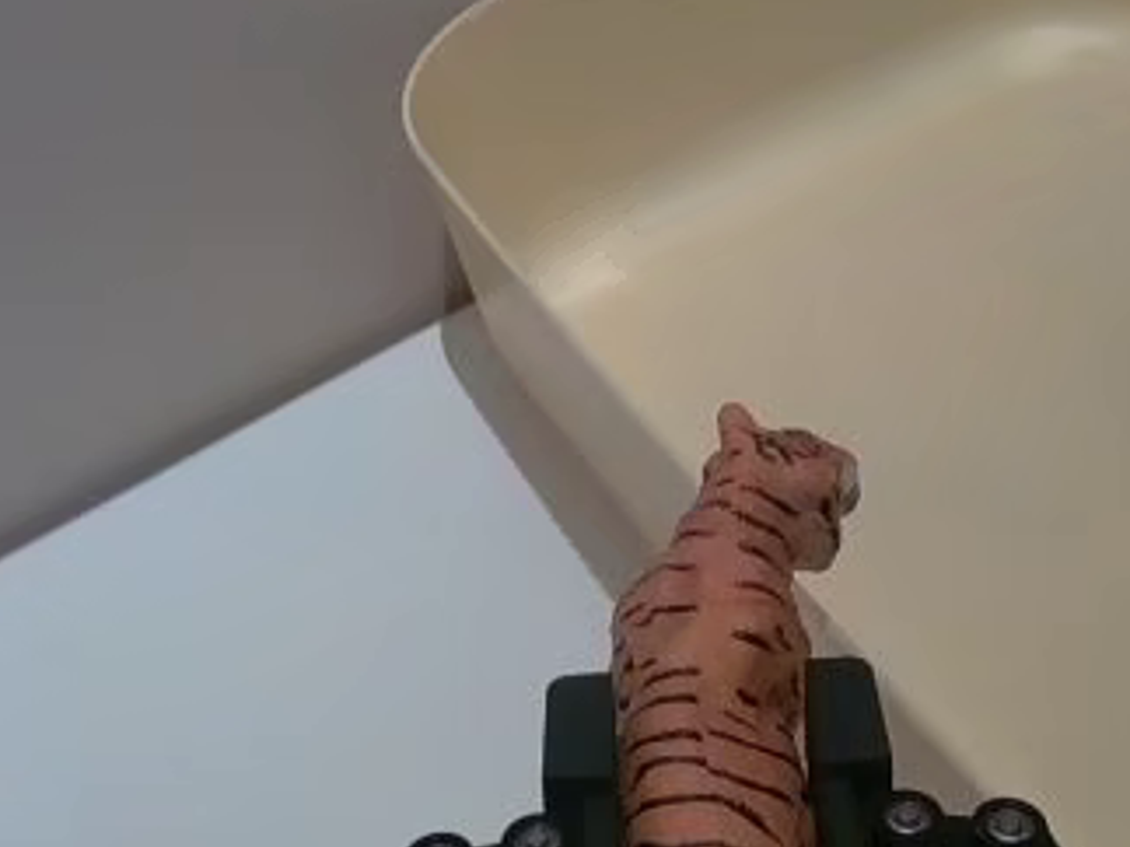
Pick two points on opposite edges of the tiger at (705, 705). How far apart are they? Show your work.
Physical size ≈ 2.2 cm
Opposite edges: (617, 702), (806, 710)
Size in pixels = √((806 - 617)² + (710 - 702)²) = 189 px
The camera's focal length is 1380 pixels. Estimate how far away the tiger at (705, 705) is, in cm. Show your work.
Distance from the camera = focal length × physical size / size in pixels = 1380 × 2.2 / 189 = 16.1 cm
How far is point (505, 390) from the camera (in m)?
0.37
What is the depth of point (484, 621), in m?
0.32
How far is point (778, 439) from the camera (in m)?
0.18
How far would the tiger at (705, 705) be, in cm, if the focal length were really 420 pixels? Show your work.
Distance from the camera = focal length × physical size / size in pixels = 420 × 2.2 / 189 = 4.9 cm
